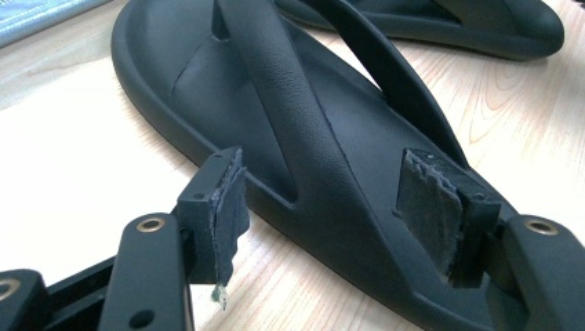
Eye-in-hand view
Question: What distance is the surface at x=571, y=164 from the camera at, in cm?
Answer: Approx. 22.7 cm.

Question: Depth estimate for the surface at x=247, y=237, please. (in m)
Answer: Approx. 0.149 m.

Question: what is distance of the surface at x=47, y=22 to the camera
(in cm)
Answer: Approx. 17.8 cm.

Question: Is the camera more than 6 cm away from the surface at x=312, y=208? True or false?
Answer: True.

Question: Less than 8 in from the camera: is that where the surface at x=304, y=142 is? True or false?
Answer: True.

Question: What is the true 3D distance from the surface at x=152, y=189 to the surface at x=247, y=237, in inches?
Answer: Approx. 2.1 in.

